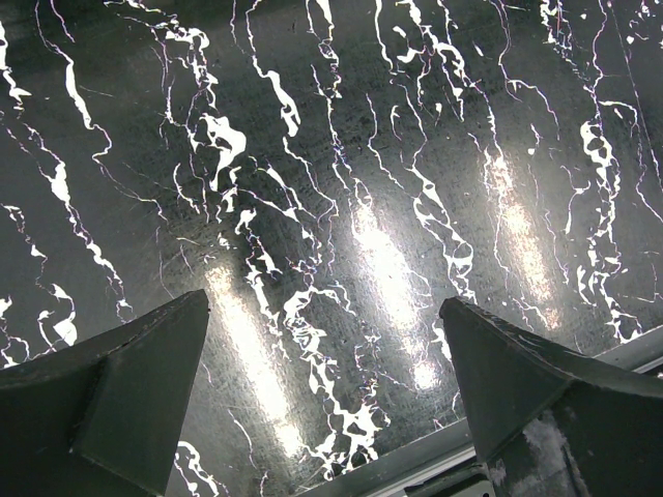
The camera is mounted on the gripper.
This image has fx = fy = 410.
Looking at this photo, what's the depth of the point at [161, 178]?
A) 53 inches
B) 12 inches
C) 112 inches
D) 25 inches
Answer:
B
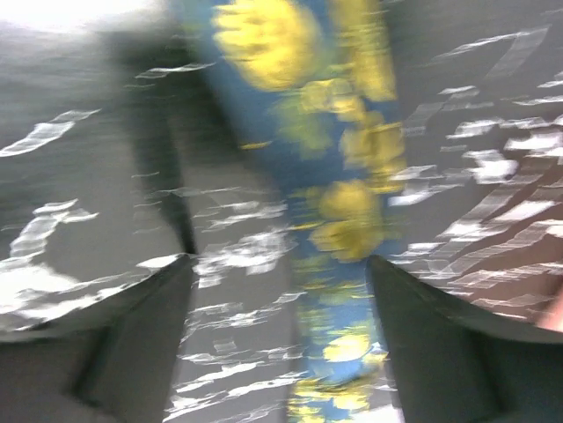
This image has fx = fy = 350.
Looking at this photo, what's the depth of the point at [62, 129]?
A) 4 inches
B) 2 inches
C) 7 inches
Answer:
A
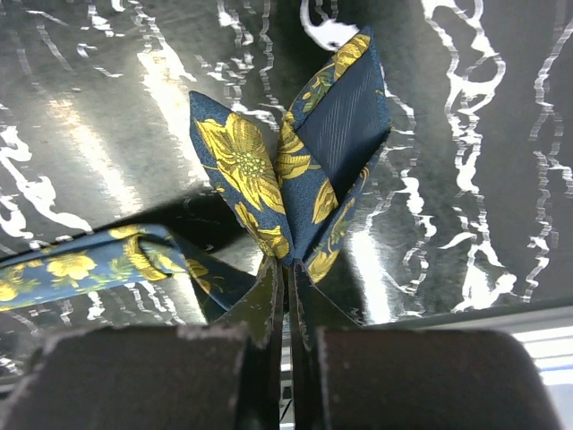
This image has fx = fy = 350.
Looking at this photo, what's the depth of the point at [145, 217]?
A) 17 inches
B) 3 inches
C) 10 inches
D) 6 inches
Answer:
C
